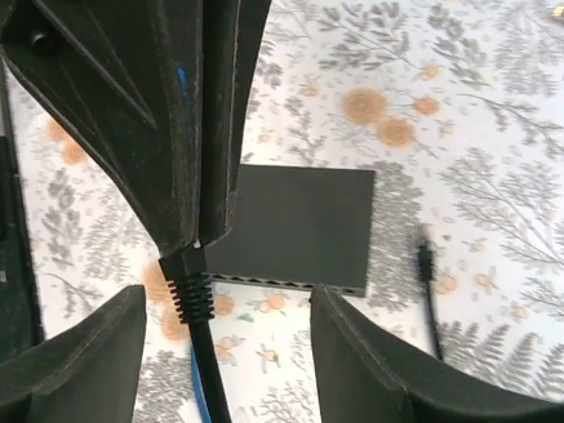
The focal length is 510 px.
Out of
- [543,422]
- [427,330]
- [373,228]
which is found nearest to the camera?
[543,422]

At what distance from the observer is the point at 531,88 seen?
463 mm

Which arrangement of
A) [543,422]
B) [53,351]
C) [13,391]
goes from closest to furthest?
[543,422], [13,391], [53,351]

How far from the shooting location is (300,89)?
1.620 ft

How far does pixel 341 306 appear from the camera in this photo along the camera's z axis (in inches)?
4.85

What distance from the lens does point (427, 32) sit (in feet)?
1.655

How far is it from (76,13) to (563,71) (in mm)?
453

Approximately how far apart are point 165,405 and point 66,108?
297 mm

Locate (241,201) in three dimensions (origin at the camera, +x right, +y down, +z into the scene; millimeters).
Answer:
(-34, -8, 419)

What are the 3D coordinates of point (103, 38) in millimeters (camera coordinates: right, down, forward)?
(-47, -46, 132)

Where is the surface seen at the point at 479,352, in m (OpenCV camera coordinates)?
(0.140, 0.101, 0.371)

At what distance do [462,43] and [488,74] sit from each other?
0.138ft

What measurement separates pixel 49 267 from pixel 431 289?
0.328 metres

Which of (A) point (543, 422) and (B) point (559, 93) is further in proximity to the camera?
(B) point (559, 93)

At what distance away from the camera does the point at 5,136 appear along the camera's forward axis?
0.514 metres

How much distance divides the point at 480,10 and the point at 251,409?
1.384 feet

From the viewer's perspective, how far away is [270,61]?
51.4cm

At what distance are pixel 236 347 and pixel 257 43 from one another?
29.3 cm

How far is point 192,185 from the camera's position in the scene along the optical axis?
0.135 metres

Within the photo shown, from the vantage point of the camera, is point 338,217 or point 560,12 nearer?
point 338,217

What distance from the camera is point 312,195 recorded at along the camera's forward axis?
41.4 centimetres

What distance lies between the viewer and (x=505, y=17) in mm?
501

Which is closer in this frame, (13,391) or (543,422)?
(543,422)
